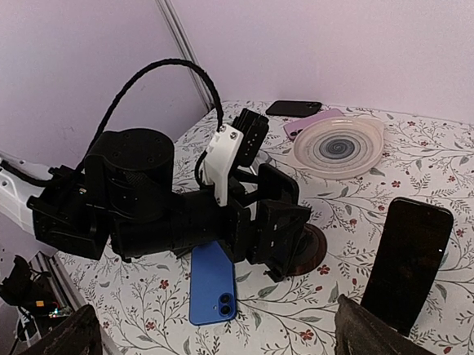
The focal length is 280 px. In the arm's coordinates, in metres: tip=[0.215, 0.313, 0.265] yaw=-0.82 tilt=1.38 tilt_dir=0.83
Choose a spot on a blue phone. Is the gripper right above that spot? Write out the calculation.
Blue phone: pixel (211, 293)
Going straight down, the gripper lands: below the picture
Offset right in the picture ≈ -0.104 m
Offset up in the picture ≈ 0.164 m
Picture right, in the arm's axes = (cos(yaw), sin(yaw)) = (cos(-0.82), sin(-0.82)) = (0.682, -0.731)
Picture up, in the arm's axes = (-sin(yaw), cos(yaw)) = (0.731, 0.682)
Move = offset right × picture right + offset up × picture up = -0.104 × (0.682, -0.731) + 0.164 × (0.731, 0.682) = (0.049, 0.188) m
New position = tip + move = (0.215, 0.313) + (0.049, 0.188) = (0.264, 0.501) m
Distance to move = √(0.049² + 0.188²) = 0.194 m
Lined up (within 0.02 m)? 0.194 ≥ 0.02, so no
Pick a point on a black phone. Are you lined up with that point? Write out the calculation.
Black phone: pixel (418, 228)
Going straight down, the gripper lands: below the picture
Offset right in the picture ≈ 0.157 m
Offset up in the picture ≈ 0.100 m
Picture right, in the arm's axes = (cos(yaw), sin(yaw)) = (cos(-0.82), sin(-0.82)) = (0.682, -0.731)
Picture up, in the arm's axes = (-sin(yaw), cos(yaw)) = (0.731, 0.682)
Move = offset right × picture right + offset up × picture up = 0.157 × (0.682, -0.731) + 0.100 × (0.731, 0.682) = (0.180, -0.047) m
New position = tip + move = (0.215, 0.313) + (0.180, -0.047) = (0.395, 0.266) m
Distance to move = √(0.180² + (-0.047)²) = 0.186 m
Lined up (within 0.02 m)? 0.186 ≥ 0.02, so no
